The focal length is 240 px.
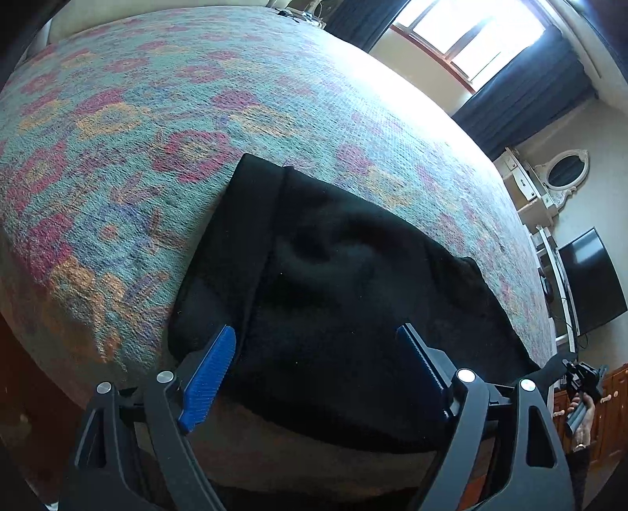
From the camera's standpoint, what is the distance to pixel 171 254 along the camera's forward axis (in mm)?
142

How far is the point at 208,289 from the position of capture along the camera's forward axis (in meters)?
0.13

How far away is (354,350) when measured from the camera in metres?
0.15

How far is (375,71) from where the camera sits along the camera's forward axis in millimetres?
798

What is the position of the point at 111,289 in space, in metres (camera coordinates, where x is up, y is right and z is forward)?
(-0.016, -0.128, 0.110)

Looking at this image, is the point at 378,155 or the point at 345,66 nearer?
the point at 378,155

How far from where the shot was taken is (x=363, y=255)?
0.19 meters

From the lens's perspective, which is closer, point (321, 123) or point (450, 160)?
point (321, 123)

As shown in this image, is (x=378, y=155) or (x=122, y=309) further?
(x=378, y=155)

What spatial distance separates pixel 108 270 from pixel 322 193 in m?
0.17

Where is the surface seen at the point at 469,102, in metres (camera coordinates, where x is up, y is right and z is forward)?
(2.141, 2.038, 2.138)

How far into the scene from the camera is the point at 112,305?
0.11 m

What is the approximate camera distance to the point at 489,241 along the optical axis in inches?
19.19

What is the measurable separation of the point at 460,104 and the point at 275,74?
3.37m

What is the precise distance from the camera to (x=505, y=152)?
2.27 meters

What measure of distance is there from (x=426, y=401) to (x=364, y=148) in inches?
13.65

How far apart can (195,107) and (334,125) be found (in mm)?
206

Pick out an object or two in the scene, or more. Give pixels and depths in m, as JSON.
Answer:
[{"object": "floral teal-and-pink woven bedspread", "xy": [164, 117], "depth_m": 0.182}]
